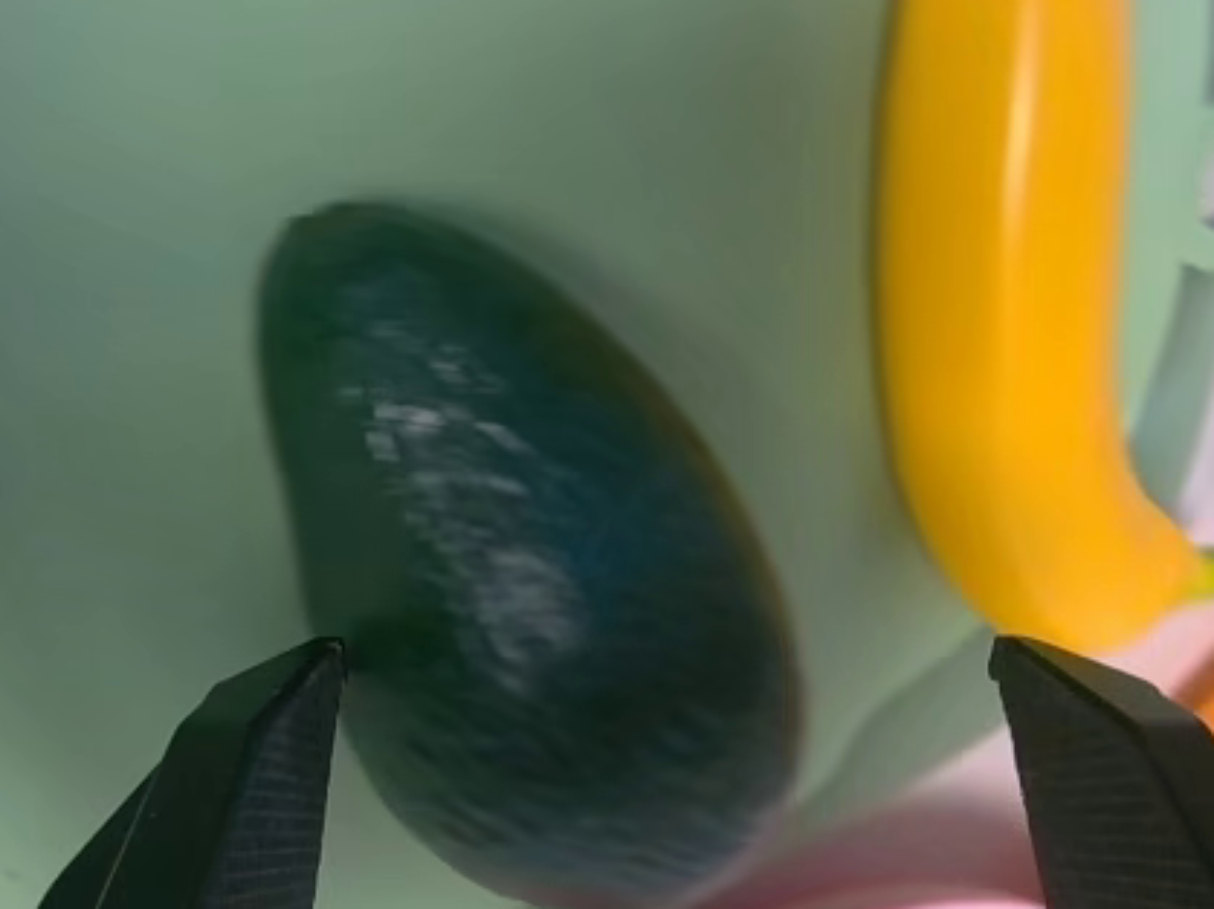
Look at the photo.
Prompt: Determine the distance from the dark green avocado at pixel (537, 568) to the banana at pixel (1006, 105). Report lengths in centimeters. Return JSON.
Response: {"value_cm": 9.8}

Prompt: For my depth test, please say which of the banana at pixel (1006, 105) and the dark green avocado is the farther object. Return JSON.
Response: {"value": "banana"}

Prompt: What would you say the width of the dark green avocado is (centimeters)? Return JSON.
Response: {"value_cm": 5.7}

